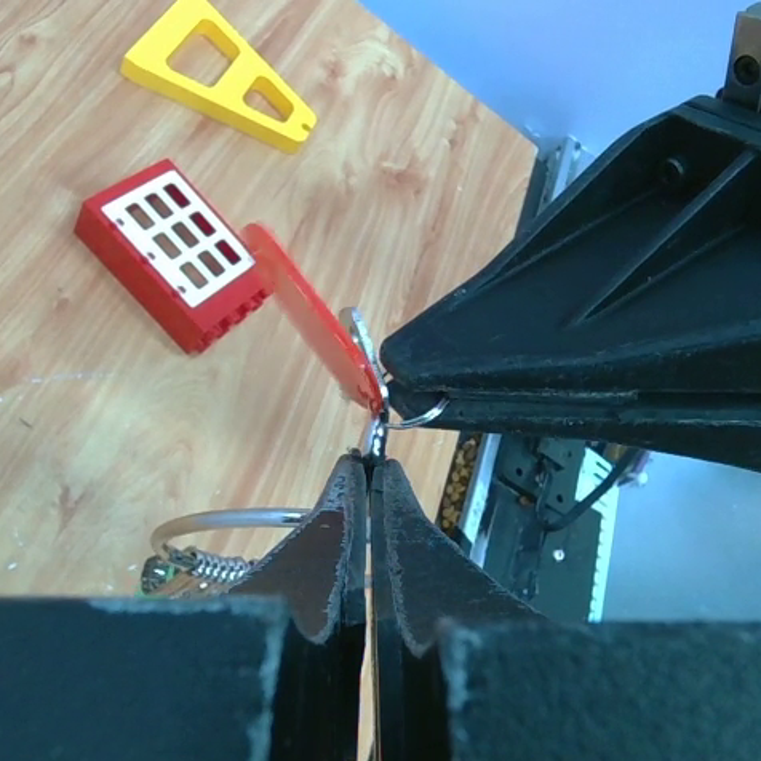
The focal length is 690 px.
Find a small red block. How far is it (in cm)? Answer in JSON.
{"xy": [151, 227], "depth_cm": 38.5}
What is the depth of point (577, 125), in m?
0.709
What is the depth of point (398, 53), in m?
0.618
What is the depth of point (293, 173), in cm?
49.9
